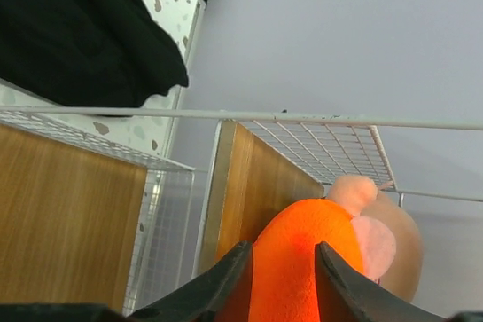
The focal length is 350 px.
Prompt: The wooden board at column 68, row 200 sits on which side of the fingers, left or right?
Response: left

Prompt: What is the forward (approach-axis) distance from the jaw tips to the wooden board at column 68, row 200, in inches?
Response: approx. 6in

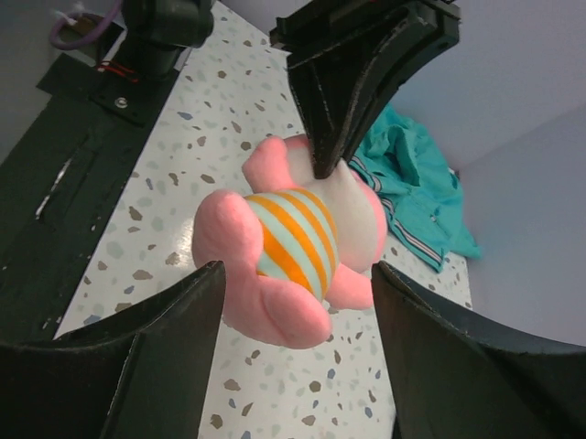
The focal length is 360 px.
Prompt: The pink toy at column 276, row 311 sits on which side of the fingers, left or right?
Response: left

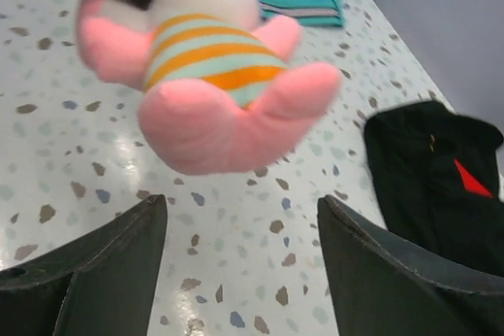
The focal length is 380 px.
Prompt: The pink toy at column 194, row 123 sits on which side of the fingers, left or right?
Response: left

